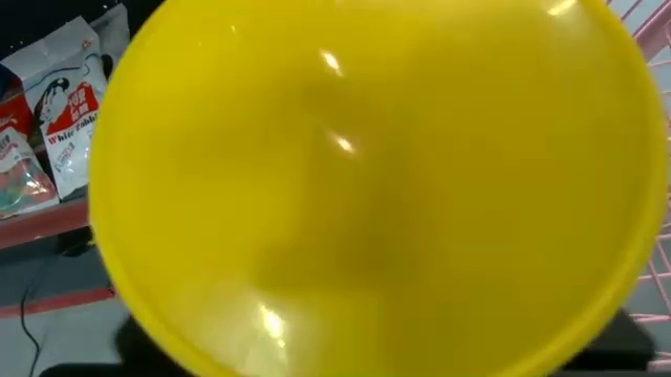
What's the depth to the point at <70, 246>? I need it in millimeters. Tell me briefly. -> Close to 945 mm.
what depth is the point at <16, 115> at
I need it in millimeters. Tell me briefly. -> About 485 mm.
In terms of depth, which comes first from the camera: the point at <80, 46> or the point at <33, 291>? Tell me briefly. -> Pretty sure it's the point at <80, 46>.
Report the depth value at the point at <64, 310>. I need it in millimeters. Tell me briefly. -> Depth: 1021 mm.
does the point at <27, 219> exceed 260 mm in distance from the camera
(yes/no) -> yes
So how far is the point at <27, 219> from the point at <80, 46>? I need it in millimeters. Tell me briefly. -> Close to 258 mm.
Guess how far the point at <60, 323> is from the lens. I need it in millimeters. Tell me briefly. -> Around 1021 mm.
